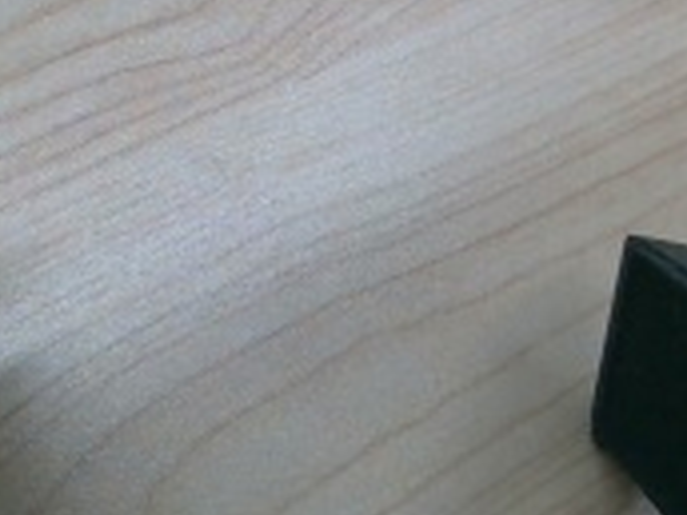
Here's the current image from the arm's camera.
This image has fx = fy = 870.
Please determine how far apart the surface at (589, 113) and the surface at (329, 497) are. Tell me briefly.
Estimated: 68 millimeters.

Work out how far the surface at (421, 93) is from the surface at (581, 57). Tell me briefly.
Best guess: 26 millimeters.

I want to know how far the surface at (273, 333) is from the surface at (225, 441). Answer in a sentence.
I get 15 millimeters.

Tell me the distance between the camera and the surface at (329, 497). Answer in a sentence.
It's roughly 98 millimeters from the lens.

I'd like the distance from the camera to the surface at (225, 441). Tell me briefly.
100 millimeters or so.

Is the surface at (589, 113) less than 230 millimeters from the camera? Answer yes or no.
yes

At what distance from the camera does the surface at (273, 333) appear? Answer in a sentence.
It's 107 millimeters away.

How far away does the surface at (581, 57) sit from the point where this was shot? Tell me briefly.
Roughly 135 millimeters from the viewpoint.

